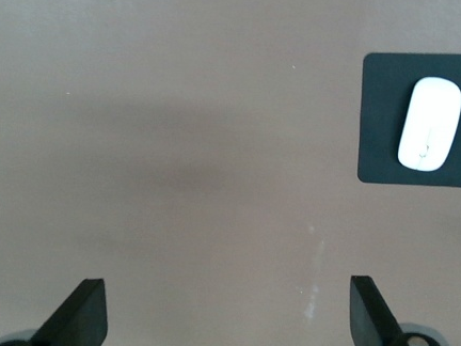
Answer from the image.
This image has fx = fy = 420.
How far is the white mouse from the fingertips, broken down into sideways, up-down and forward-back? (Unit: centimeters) The hand-frame displacement from the fingertips to the white mouse is 21.8 cm right, 5.3 cm up and 32.3 cm forward.
